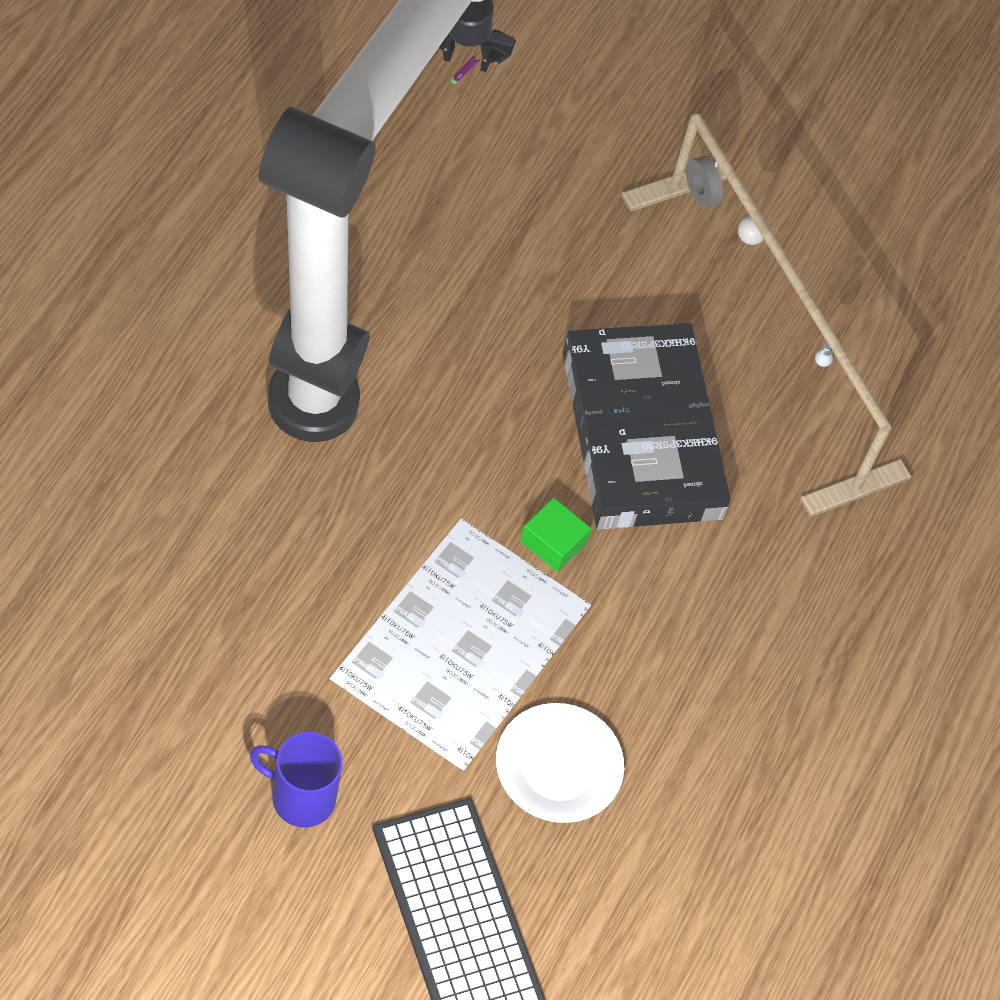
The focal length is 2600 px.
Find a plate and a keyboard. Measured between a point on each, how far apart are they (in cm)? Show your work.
Plate: pixel (560, 762), depth ~ 329.7 cm
Keyboard: pixel (456, 906), depth ~ 317.6 cm
Difference across the image ~ 20.9 cm
Depth difference = 329.7 - 317.6 = 12.1 cm
Total distance = sqrt(difference across the image**2 + depth difference**2) = sqrt(20.9**2 + 12.1**2) = 24.1 cm
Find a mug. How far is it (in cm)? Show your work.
Location: (303, 777)
Opposite edges: (273, 792), (341, 758)
Size in the image = sqrt((341 - 273)**2 + (792 - 758)**2) = 76 px
Actual size ~ 9.2 cm
Distance from the camera = focal length * actual size / size in the image = 2600 * 9.2 / 76 = 314.7 cm
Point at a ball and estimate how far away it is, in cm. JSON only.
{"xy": [749, 232], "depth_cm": 355.6}
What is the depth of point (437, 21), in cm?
311.1
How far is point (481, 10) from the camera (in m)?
3.368
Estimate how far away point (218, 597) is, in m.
3.355
